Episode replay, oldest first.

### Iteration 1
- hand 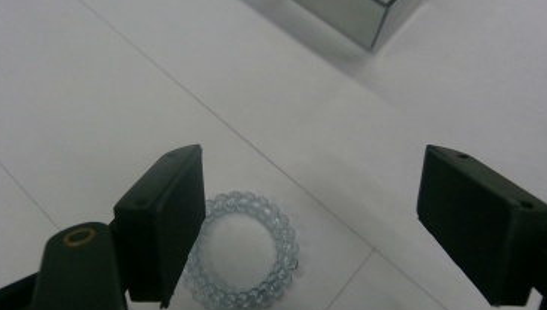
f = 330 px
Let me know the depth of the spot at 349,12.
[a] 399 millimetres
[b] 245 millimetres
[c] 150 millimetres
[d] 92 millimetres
c
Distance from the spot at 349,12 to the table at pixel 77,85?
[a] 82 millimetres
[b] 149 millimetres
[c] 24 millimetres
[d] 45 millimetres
b

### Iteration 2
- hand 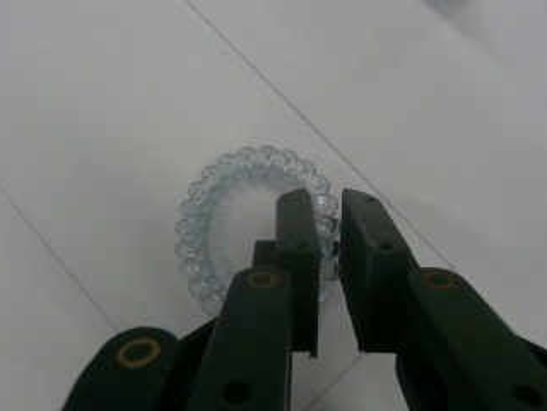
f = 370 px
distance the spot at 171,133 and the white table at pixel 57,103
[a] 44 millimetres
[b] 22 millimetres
a
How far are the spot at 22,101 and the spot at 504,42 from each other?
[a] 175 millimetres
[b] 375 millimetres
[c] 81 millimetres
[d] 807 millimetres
a

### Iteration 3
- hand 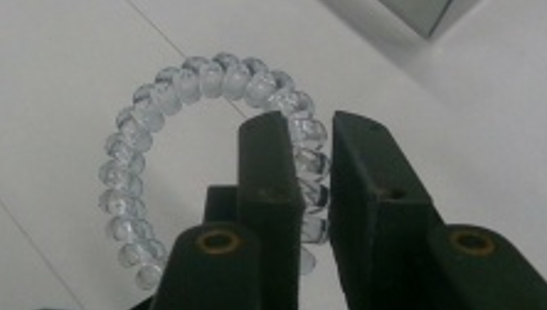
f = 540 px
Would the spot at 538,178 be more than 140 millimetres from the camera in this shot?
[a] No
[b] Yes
b
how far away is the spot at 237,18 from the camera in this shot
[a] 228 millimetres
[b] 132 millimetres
a
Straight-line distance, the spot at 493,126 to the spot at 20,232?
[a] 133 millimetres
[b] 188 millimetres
b
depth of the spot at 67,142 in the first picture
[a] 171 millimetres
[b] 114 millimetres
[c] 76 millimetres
a
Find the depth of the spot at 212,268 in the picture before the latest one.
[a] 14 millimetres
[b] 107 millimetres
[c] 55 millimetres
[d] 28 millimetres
b
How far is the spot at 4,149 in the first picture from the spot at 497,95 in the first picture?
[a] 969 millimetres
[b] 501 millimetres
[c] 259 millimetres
c
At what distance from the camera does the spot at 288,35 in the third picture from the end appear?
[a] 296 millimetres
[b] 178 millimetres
b
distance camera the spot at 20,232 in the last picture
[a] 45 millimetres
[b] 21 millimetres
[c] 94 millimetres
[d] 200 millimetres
d
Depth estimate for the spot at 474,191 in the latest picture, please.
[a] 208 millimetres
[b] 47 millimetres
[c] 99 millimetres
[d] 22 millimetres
a
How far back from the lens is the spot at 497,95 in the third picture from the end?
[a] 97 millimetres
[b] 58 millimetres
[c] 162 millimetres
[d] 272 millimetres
c
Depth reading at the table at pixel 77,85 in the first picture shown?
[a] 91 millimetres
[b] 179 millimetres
b
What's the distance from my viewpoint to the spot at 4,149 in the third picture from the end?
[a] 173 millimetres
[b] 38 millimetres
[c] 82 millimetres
a
